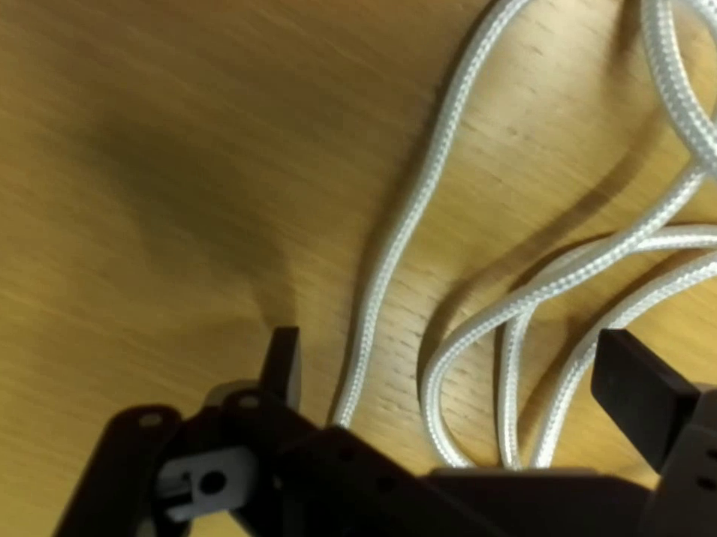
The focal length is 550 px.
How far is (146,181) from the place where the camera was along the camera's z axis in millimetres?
153

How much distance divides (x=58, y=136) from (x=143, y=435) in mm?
92

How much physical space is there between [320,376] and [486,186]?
0.079m

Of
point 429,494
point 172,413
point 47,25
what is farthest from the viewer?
point 47,25

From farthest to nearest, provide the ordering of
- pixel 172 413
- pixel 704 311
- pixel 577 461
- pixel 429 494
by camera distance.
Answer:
pixel 577 461, pixel 704 311, pixel 172 413, pixel 429 494

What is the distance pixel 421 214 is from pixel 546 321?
0.174 ft

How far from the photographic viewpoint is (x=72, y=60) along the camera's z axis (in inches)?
5.55

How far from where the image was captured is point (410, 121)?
0.486 ft

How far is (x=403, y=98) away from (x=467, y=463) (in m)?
0.120

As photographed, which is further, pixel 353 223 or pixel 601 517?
pixel 353 223

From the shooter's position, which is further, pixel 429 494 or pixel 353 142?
pixel 353 142

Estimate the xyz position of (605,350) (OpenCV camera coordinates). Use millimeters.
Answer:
(68, 23, 154)

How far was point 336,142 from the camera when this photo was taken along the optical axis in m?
0.150

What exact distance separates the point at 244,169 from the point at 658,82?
10.6 centimetres

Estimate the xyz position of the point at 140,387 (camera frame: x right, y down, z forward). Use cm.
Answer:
(-7.2, 3.9, 17.8)

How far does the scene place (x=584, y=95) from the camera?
147 mm

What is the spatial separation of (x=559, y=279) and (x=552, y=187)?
26 mm

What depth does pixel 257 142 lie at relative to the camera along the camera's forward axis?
5.88 inches

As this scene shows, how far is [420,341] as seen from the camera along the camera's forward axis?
173 millimetres

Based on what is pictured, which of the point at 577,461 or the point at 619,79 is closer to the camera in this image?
the point at 619,79

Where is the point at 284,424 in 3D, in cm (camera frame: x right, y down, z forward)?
(-1.4, 3.0, 10.6)

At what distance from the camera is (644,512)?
7.6cm

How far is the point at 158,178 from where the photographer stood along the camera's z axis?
0.153 meters
